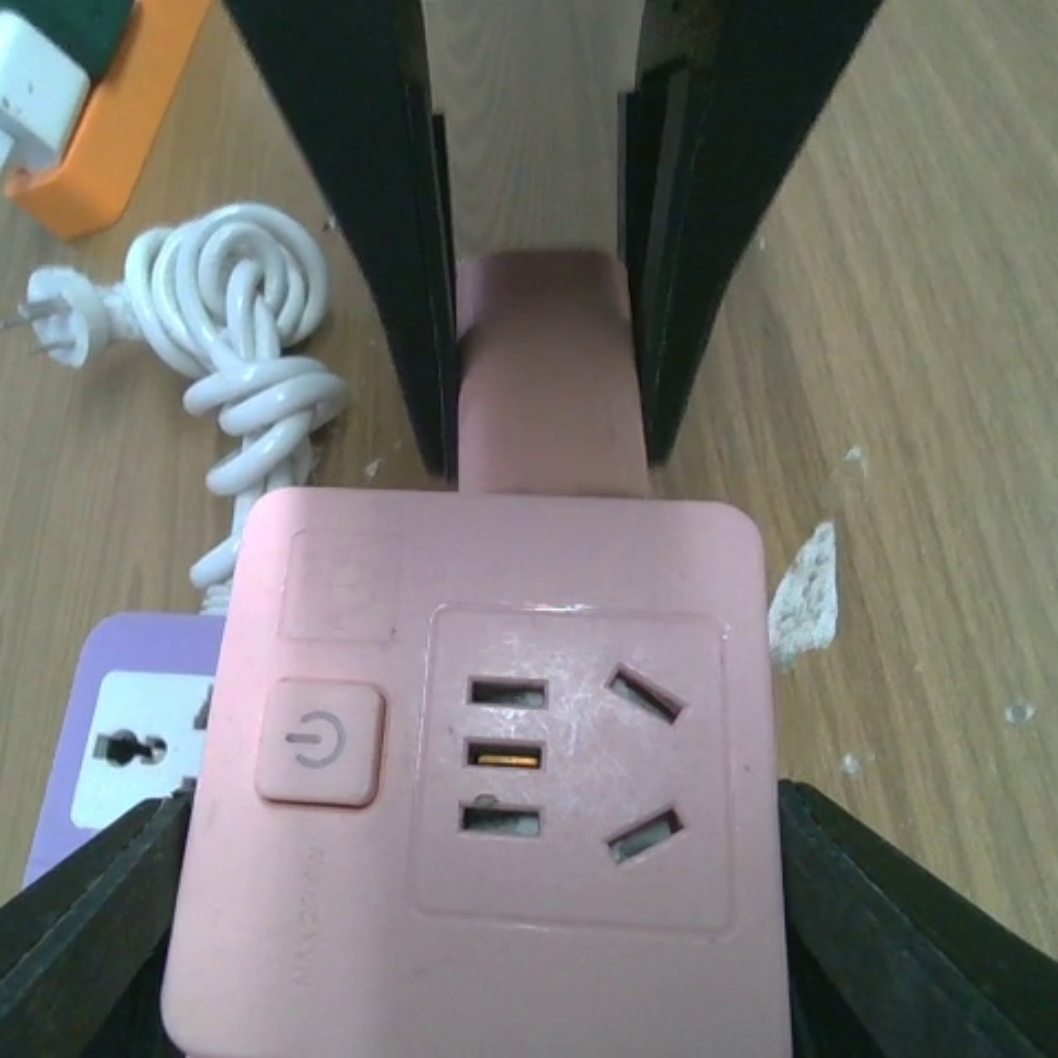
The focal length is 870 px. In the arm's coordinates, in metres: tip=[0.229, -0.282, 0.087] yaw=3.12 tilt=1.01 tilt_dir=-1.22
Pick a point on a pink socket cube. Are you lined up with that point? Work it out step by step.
Pink socket cube: pixel (499, 752)
Going straight down, the gripper lands at: (479, 848)
Error right in the picture: about 0.009 m
Error up in the picture: about 0.007 m
Picture right, in the arm's axes = (cos(yaw), sin(yaw)) = (cos(3.12), sin(3.12)) = (-1.000, 0.022)
Picture up, in the arm's axes = (-sin(yaw), cos(yaw)) = (-0.022, -1.000)
Move = error right * picture right + error up * picture up = 0.009 * (-1.000, 0.022) + 0.007 * (-0.022, -1.000) = (-0.009, -0.007) m
Target = tip + move = (0.229, -0.282) + (-0.009, -0.007) = (0.220, -0.289) m
Distance to move = sqrt((-0.009)^2 + (-0.007)^2) = 0.011 m
Lined up (within 0.02 m)? 0.011 < 0.02, so yes
